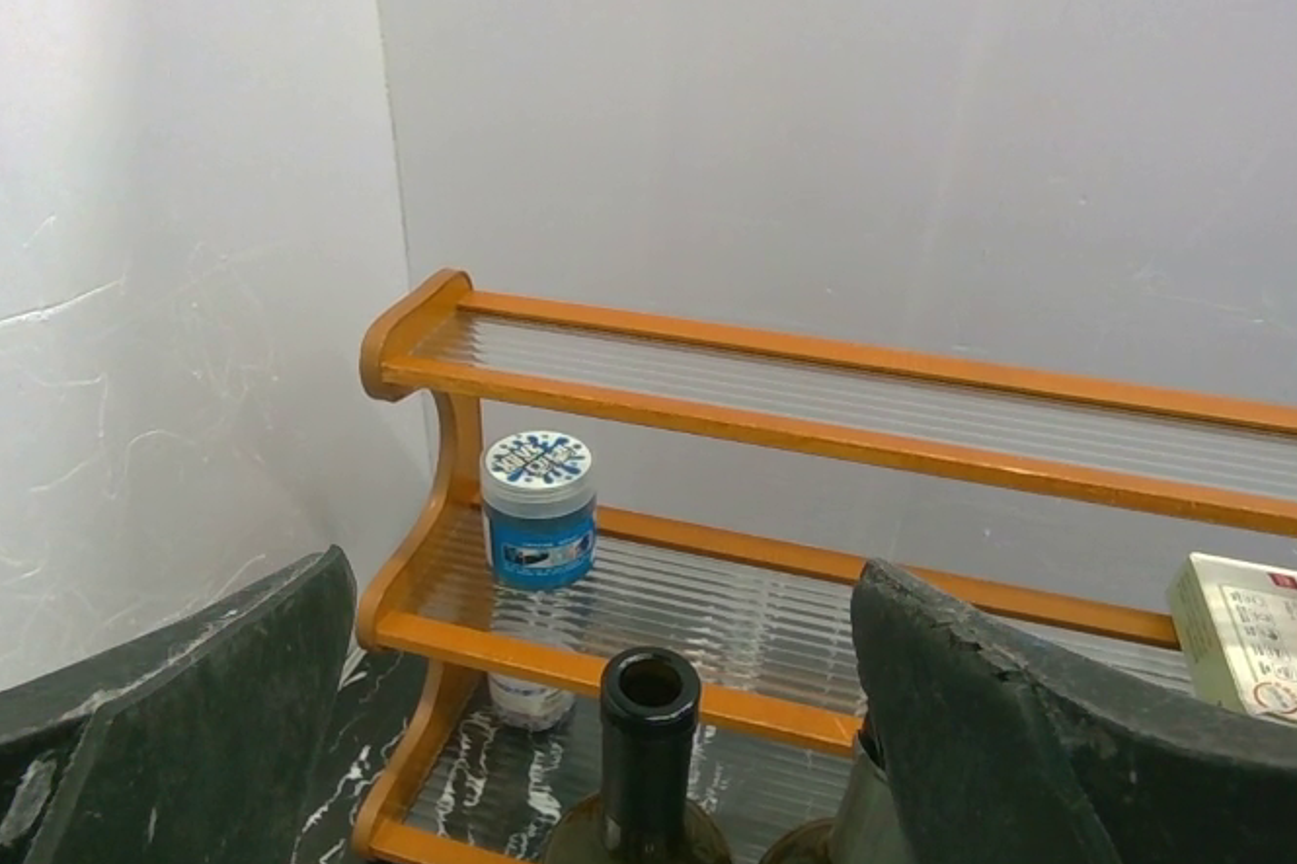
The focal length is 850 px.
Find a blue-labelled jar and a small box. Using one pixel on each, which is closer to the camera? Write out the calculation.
Blue-labelled jar: pixel (535, 463), depth ≈ 45.8 cm
Small box: pixel (1270, 667), depth ≈ 38.8 cm
Compare the depths: 38.8 < 45.8
Closer: small box
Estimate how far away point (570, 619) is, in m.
0.47
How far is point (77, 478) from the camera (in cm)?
41.0
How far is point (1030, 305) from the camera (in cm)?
54.5
